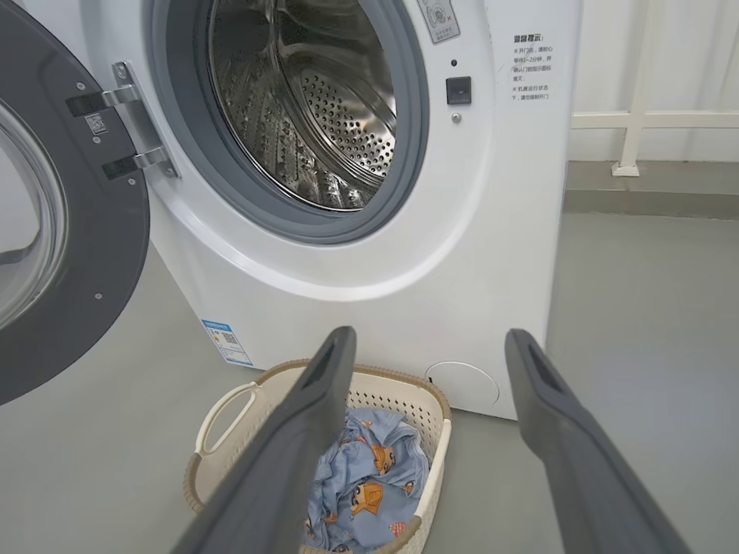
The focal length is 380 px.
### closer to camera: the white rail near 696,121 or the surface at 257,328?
The surface at 257,328, it seems.

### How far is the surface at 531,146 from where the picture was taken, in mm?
About 300 millimetres from the camera.

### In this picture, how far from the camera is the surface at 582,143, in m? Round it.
Looks like 1.02 metres.

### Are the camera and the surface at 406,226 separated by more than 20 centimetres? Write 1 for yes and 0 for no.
1

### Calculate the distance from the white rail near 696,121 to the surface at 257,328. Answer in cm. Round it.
My estimate is 111 centimetres.

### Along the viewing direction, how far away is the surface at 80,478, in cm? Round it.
Depth: 62 centimetres.

